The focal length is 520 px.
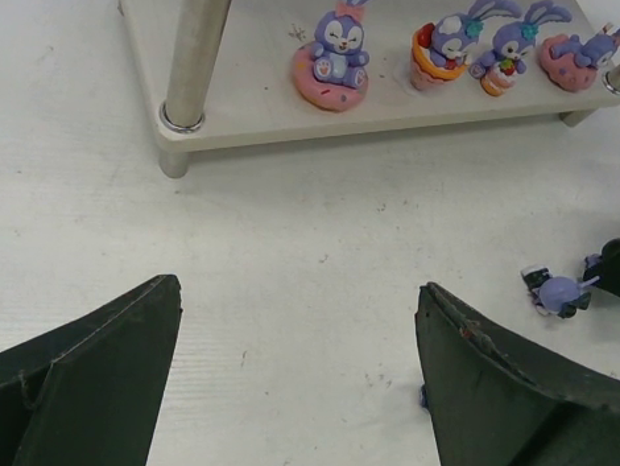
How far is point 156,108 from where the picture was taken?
34.5cm

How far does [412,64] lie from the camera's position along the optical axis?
16.04 inches

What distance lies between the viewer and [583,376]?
81mm

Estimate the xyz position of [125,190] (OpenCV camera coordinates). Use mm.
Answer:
(-137, -32, 387)

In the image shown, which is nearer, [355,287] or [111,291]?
[111,291]

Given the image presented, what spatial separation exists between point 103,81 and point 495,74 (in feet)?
1.088

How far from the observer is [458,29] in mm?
371

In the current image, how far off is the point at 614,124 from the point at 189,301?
0.553m

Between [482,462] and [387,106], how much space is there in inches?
14.11

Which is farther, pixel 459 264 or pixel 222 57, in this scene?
pixel 459 264

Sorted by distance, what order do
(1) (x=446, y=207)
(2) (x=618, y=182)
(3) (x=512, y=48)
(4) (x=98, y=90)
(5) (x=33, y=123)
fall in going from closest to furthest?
(5) (x=33, y=123) < (4) (x=98, y=90) < (3) (x=512, y=48) < (1) (x=446, y=207) < (2) (x=618, y=182)

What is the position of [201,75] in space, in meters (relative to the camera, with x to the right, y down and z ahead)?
(-0.064, -0.093, 0.306)

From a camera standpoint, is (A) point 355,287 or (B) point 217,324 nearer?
(B) point 217,324

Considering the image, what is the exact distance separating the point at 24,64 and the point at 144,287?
354 millimetres

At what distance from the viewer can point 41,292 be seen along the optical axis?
0.341 metres

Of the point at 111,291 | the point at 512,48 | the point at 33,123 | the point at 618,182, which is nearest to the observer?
the point at 111,291

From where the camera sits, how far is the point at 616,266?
44.7 centimetres

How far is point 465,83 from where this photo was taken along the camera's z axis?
462 mm

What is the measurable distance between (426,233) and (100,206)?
10.69 inches

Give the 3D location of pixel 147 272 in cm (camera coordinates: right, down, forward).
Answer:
(-11.6, 2.8, 36.9)

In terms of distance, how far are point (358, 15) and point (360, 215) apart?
16.1 cm

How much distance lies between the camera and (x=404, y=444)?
381 mm

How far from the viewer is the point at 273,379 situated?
36.8 centimetres
